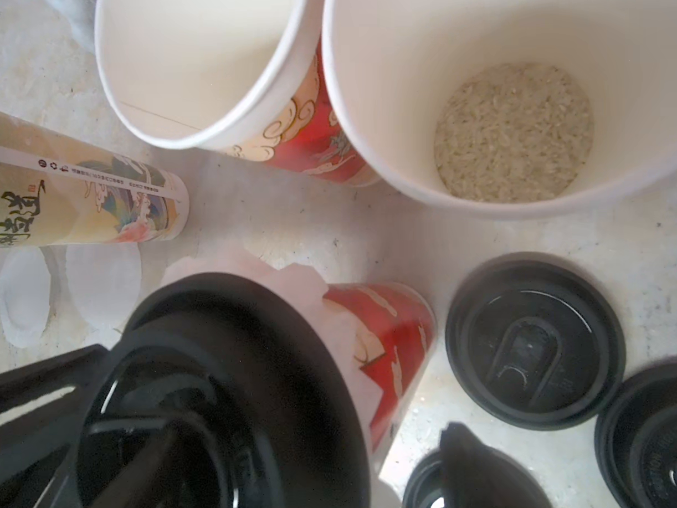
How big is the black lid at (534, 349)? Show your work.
True size ≈ 8.5 cm
Opposite edges: (513, 423), (558, 266)
Size in the image = √((558 − 513)² + (423 − 266)²) = 163 px
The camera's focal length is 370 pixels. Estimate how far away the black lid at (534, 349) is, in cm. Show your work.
Depth = focal length × true size ÷ size in the image = 370 × 8.5 ÷ 163 = 19.3 cm
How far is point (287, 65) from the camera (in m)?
0.105
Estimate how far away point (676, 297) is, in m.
0.190
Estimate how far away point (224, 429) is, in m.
0.080
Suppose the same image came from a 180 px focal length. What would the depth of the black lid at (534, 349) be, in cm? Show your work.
Depth = focal length × true size ÷ size in the image = 180 × 8.5 ÷ 163 = 9.4 cm
